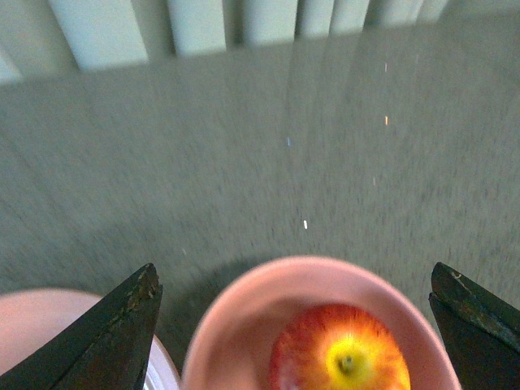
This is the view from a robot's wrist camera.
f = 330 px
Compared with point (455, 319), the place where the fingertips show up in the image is higher.
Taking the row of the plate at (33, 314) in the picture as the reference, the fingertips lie above it.
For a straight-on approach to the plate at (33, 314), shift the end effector 0.146 meters left and 0.088 meters down.
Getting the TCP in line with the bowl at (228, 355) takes 0.027 meters left and 0.108 meters down.
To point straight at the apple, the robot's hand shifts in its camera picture down.
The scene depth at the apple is 0.155 meters.
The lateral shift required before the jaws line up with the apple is 0.027 meters right.
